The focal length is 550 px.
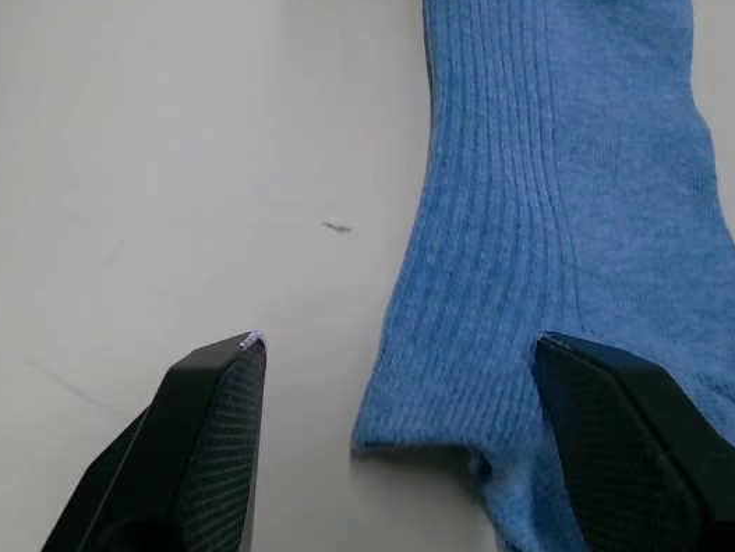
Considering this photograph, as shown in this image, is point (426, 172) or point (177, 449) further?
point (426, 172)

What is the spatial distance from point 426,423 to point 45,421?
66 mm

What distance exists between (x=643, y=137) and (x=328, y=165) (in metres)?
0.080

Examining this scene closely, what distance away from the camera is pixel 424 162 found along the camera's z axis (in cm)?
12.3

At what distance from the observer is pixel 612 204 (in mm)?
127

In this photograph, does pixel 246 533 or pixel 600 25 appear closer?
pixel 246 533

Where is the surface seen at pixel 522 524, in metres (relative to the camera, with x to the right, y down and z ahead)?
(0.026, 0.042, 0.090)

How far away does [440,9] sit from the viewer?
0.450 feet

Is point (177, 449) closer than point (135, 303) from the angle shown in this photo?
Yes

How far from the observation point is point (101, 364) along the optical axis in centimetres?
9.7

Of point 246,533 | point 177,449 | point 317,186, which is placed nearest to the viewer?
point 177,449

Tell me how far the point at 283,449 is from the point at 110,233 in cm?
5.4

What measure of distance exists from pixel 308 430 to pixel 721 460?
6.2cm

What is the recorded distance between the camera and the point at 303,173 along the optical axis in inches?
4.63

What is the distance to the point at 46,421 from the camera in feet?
0.303

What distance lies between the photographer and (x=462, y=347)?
0.099 m

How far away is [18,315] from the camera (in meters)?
0.098

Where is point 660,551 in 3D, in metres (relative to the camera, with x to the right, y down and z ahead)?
(0.034, 0.032, 0.062)

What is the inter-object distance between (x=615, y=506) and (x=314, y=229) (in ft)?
0.236

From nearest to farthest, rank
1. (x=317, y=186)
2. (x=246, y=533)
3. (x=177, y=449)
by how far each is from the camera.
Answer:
(x=177, y=449) → (x=246, y=533) → (x=317, y=186)

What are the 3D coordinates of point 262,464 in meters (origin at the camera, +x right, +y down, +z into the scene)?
(-0.018, 0.033, 0.093)

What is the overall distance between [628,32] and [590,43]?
14 millimetres

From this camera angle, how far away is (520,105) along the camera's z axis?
0.428 feet
